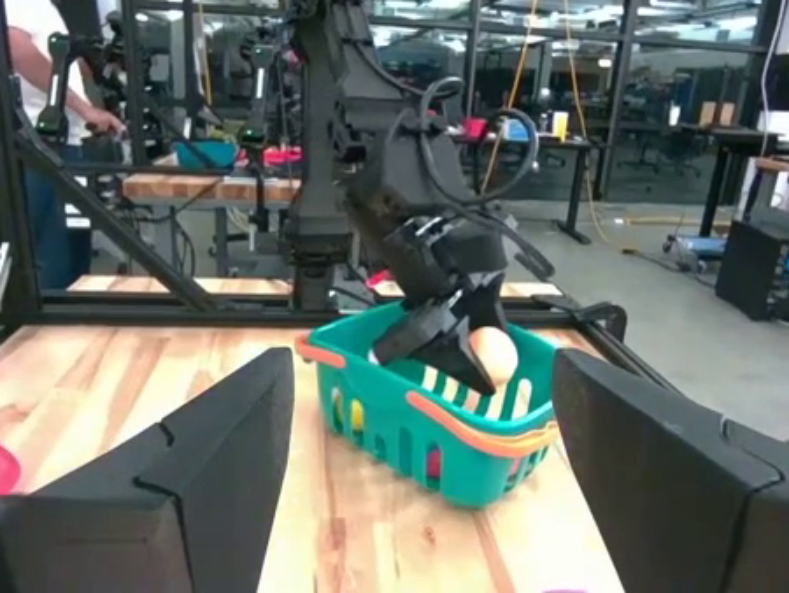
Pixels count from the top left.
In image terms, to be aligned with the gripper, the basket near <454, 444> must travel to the left.
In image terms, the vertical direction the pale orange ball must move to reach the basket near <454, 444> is down.
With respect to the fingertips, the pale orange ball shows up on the right side of the frame.
